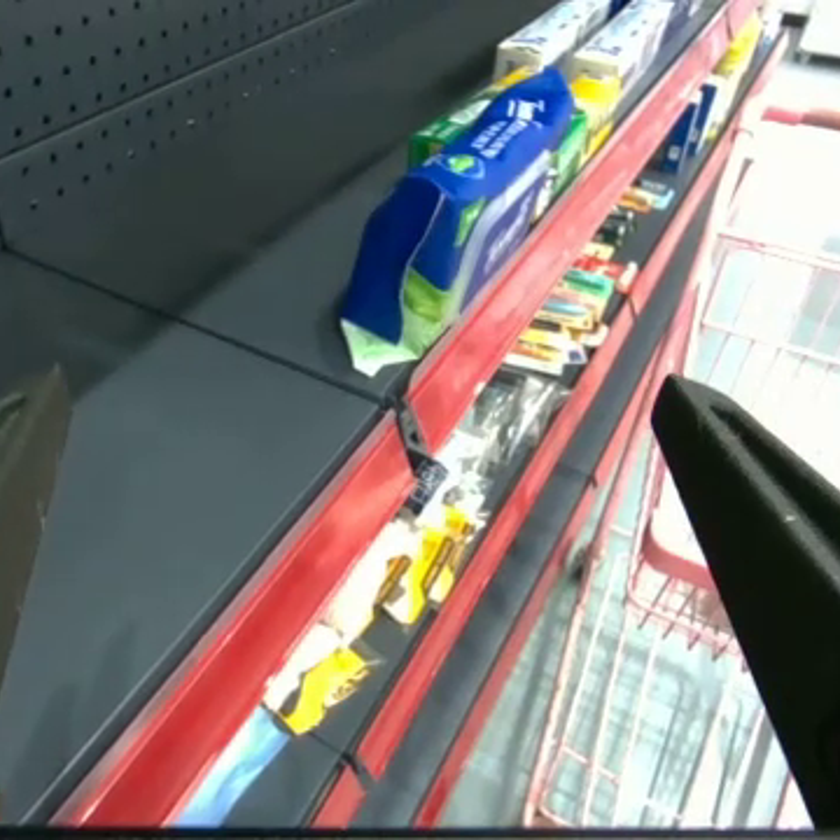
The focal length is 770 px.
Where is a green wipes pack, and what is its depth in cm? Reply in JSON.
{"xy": [446, 229], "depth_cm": 35.7}
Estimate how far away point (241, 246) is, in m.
0.52
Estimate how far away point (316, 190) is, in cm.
57.3
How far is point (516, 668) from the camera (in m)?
1.28
